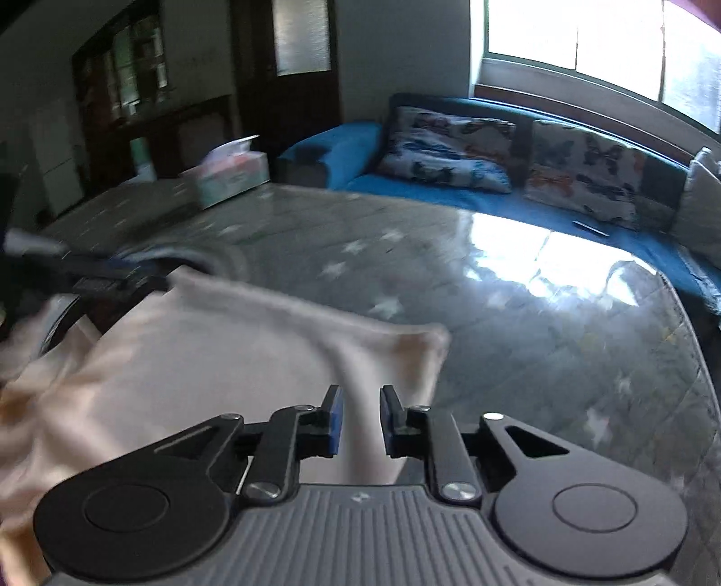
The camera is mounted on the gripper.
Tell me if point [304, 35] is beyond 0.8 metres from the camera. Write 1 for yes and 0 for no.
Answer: 1
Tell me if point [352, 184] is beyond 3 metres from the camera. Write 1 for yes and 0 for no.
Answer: 0
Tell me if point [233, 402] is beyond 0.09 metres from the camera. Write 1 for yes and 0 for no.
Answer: 1
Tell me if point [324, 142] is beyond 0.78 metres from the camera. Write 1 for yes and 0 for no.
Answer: 1
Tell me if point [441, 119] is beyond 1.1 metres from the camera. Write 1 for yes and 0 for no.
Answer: 1
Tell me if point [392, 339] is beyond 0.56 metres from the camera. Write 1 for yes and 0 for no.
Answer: 0
